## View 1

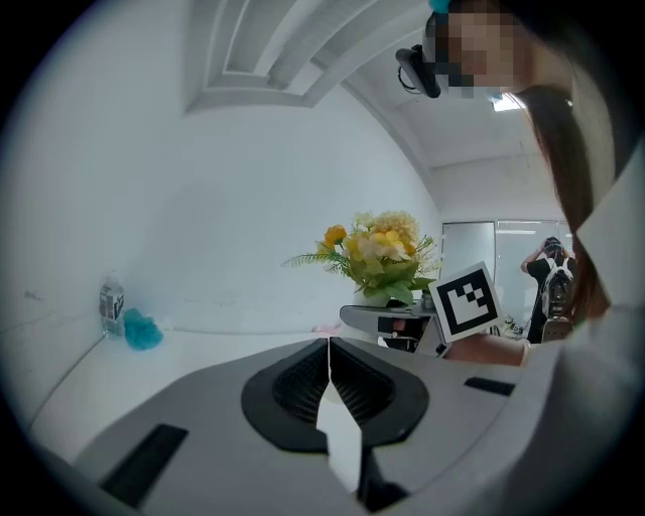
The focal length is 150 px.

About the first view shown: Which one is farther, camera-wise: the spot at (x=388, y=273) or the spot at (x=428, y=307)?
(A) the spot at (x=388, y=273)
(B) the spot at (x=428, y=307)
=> (A)
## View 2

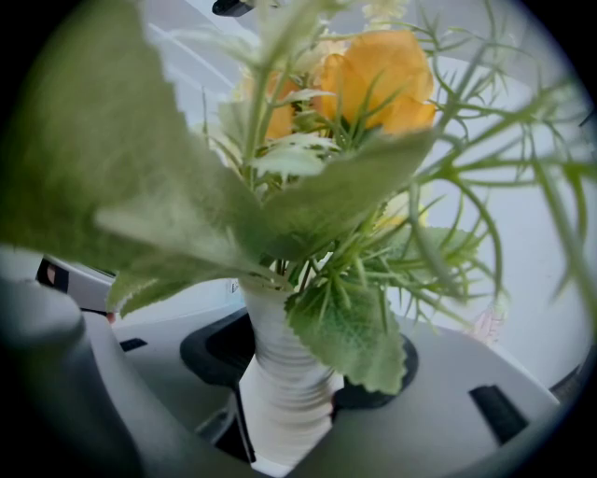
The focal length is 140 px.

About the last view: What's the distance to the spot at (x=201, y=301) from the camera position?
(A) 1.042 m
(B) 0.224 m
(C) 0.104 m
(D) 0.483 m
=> (D)
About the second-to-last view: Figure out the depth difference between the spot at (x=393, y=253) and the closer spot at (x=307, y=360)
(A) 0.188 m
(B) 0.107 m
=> (B)
